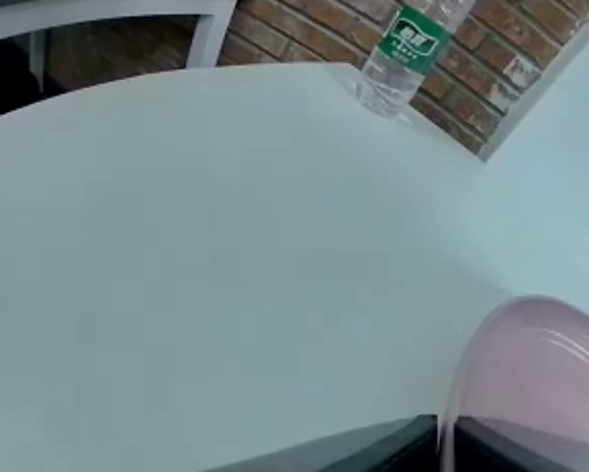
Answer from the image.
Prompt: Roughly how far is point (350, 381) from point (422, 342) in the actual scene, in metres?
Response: Approx. 0.048m

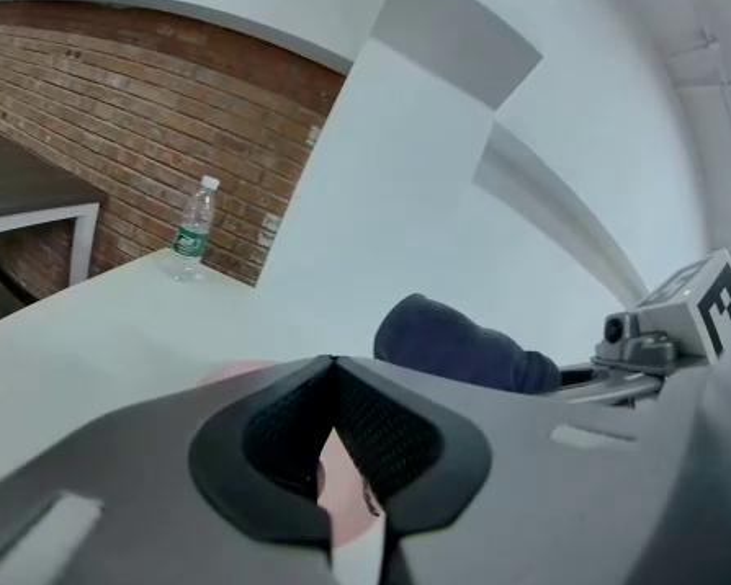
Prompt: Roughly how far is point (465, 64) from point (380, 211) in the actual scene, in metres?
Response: Approx. 0.463m

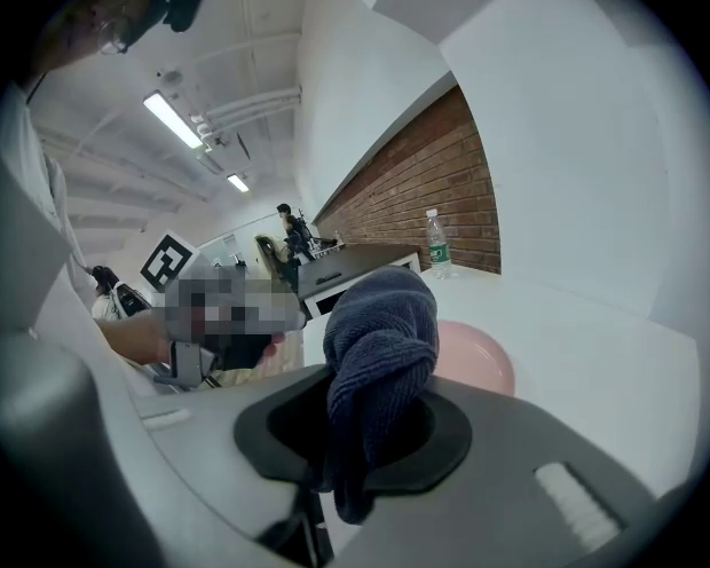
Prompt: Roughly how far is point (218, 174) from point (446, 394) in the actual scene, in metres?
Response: Approx. 4.706m

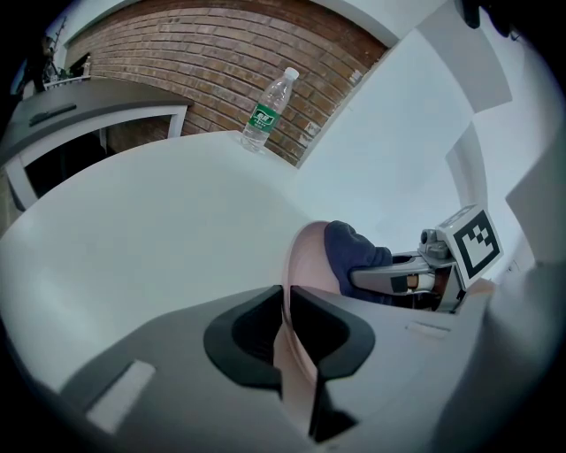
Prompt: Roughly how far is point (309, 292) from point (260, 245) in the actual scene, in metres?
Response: Approx. 0.085m

